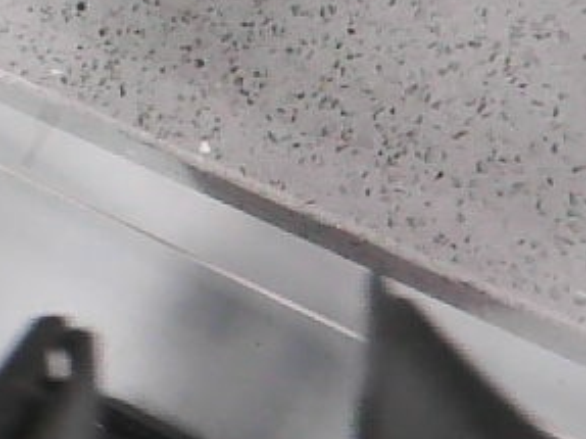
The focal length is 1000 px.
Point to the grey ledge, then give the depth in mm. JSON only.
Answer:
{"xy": [272, 29], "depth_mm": 261}

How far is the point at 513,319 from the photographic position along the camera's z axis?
244mm

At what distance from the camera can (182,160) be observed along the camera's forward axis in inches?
10.09

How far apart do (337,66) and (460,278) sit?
6.1 centimetres

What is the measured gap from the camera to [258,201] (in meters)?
0.254

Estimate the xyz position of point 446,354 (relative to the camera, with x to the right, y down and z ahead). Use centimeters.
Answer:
(1.5, 1.3, 10.1)

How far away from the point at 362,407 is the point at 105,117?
6.44 inches

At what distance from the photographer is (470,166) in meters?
0.245

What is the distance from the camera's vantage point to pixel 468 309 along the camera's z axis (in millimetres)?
252

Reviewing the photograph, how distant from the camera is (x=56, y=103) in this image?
26.5cm

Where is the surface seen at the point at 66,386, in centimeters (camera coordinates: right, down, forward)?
(-2.3, 1.7, 10.3)

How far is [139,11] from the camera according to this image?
0.268 meters

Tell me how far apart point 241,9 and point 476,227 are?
0.083 m

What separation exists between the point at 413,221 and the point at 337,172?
2.2cm

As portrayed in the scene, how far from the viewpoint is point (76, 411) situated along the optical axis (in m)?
0.102
